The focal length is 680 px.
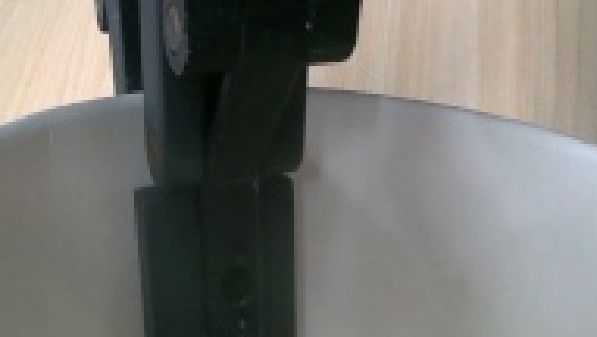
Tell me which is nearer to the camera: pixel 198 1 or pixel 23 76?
pixel 198 1

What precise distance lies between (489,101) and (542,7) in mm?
31

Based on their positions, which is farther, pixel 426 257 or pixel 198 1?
pixel 426 257

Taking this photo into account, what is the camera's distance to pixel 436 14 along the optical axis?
0.225m

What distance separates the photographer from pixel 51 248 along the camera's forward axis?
8.7cm

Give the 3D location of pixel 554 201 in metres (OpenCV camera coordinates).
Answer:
(0.034, 0.004, 0.094)

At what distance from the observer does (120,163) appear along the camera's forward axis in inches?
3.69

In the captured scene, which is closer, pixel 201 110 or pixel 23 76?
pixel 201 110

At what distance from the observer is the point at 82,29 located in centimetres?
41.8

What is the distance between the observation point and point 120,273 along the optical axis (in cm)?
9.3

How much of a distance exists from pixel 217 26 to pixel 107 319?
4.2 centimetres

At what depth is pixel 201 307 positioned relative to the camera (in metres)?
0.093

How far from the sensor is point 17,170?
3.33 inches

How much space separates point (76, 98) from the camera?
372mm

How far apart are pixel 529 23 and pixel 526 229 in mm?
119

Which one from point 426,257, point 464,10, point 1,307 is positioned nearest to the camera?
point 1,307

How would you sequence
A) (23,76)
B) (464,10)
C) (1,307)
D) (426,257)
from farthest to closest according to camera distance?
(23,76)
(464,10)
(426,257)
(1,307)

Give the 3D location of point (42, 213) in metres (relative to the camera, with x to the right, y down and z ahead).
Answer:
(-0.034, 0.006, 0.086)

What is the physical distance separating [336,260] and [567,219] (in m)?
0.033

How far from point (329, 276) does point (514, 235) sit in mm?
27

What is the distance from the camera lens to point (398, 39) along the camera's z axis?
0.230 meters

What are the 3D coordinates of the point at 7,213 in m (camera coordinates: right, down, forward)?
(-0.037, 0.006, 0.083)
